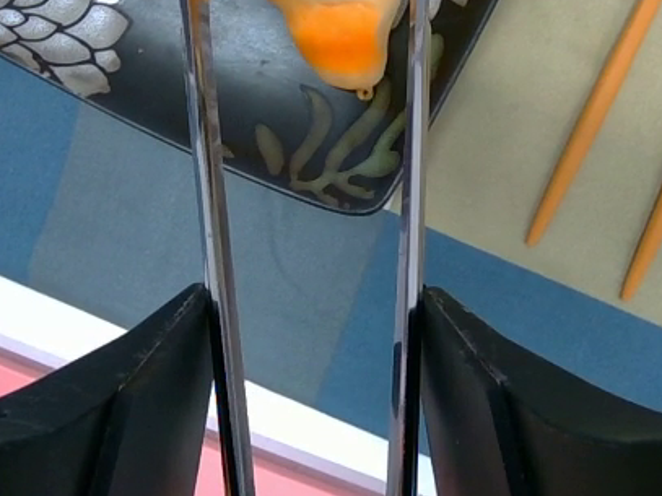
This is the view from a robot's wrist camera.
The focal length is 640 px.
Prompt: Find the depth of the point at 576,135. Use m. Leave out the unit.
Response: 0.255

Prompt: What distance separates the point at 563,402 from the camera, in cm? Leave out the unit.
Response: 7.9

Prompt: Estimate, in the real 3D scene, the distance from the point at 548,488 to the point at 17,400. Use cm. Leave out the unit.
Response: 6.4

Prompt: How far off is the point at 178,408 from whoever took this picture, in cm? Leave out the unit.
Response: 11.2

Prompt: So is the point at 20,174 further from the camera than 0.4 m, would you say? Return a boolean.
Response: False

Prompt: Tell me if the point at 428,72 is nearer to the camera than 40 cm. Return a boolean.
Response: True

